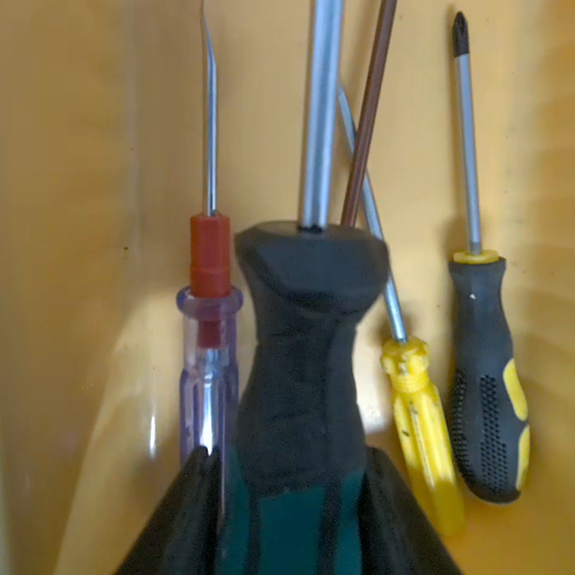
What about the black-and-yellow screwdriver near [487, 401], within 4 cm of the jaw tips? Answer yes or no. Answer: No.
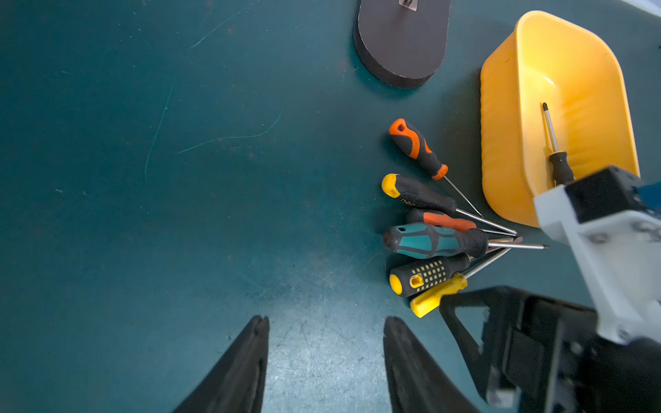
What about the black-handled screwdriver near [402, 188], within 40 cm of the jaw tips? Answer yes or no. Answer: Yes.
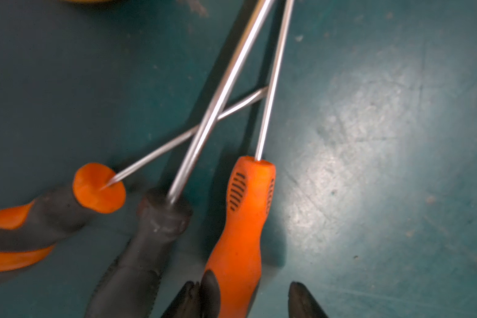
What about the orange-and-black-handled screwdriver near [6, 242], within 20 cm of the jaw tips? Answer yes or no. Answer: Yes.
